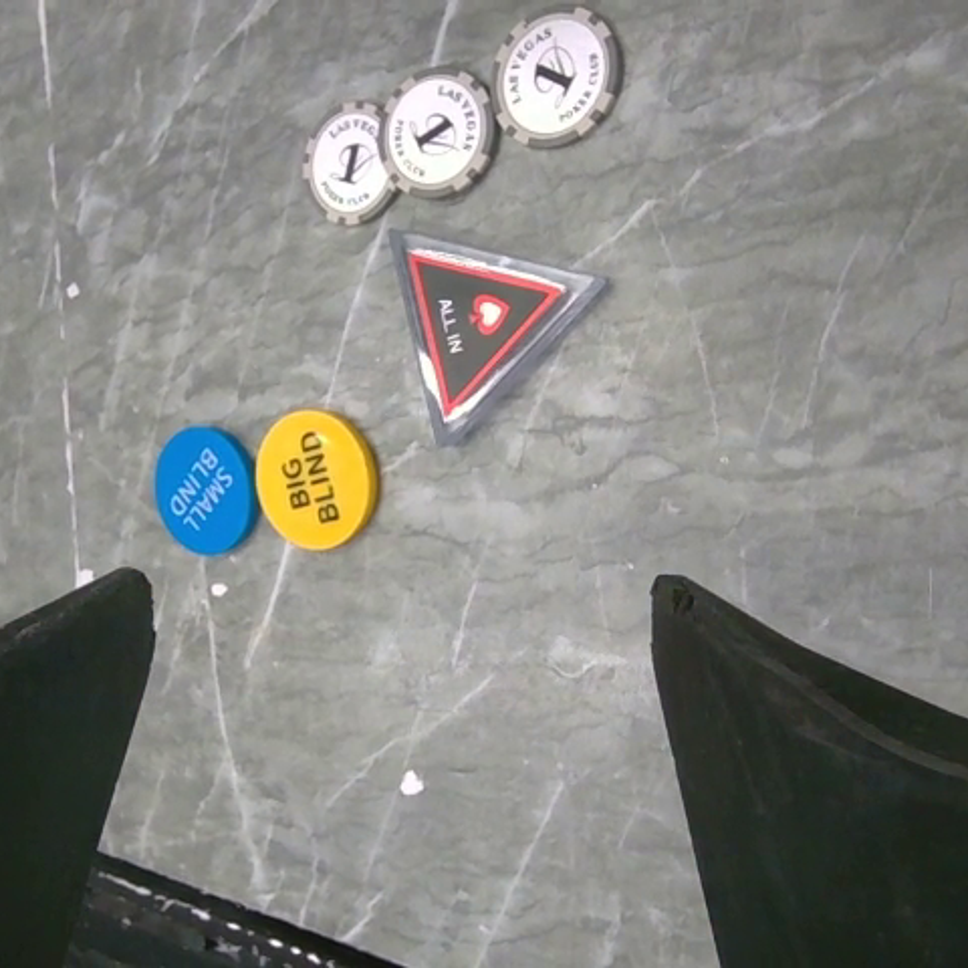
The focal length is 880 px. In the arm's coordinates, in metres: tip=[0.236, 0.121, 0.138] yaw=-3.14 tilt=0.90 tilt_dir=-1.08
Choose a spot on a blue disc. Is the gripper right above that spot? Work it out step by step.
Blue disc: at (204, 478)
Going straight down, the gripper lands at: (637, 504)
Error right in the picture ≈ -0.167 m
Error up in the picture ≈ -0.001 m
Picture right, in the arm's axes = (cos(yaw), sin(yaw)) = (cos(-3.14), sin(-3.14)) = (-1.000, -0.002)
Picture up, in the arm's axes = (-sin(yaw), cos(yaw)) = (0.002, -1.000)
Move = error right · picture right + error up · picture up = -0.167 · (-1.000, -0.002) + (-0.001) · (0.002, -1.000) = (0.167, 0.001) m
Goal = tip + move = (0.236, 0.121) + (0.167, 0.001) = (0.403, 0.122) m
Length of the move = √(0.167² + 0.001²) = 0.167 m
Lined up (within 0.02 m)? 0.167 ≥ 0.02, so no
